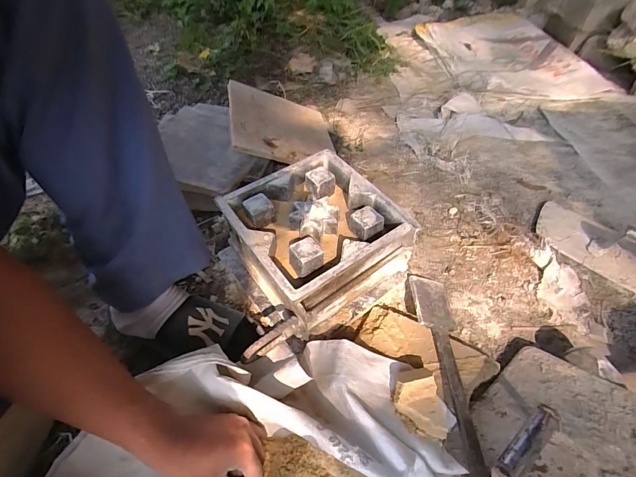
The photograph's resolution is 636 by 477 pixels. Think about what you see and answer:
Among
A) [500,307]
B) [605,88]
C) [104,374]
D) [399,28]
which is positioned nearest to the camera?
[104,374]

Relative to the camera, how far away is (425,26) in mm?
1310

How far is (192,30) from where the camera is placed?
110.1 centimetres

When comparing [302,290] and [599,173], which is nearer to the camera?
[302,290]

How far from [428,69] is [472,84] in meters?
0.205

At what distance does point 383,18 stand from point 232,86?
962mm

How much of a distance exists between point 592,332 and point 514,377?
18.4cm

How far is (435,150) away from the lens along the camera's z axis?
83.6cm

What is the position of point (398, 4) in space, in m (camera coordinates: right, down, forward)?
(0.333, -0.961, 1.414)

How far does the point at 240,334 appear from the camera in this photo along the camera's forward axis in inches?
21.17

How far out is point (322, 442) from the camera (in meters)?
0.388

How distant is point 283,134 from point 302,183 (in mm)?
194

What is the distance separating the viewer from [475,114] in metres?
0.899

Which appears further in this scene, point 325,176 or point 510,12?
point 510,12

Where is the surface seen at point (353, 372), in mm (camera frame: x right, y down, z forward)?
(48, 179, 461)

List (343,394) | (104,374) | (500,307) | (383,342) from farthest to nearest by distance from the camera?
(500,307), (383,342), (343,394), (104,374)

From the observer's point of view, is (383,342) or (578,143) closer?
(383,342)

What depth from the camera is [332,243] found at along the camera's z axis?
549mm

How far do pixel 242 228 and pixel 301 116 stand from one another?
1.545ft

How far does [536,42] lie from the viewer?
1.267m

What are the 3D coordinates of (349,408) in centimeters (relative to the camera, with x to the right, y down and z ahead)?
(4.1, 21.8, 44.1)

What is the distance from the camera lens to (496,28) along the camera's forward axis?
4.353ft

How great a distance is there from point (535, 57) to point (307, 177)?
1121 mm
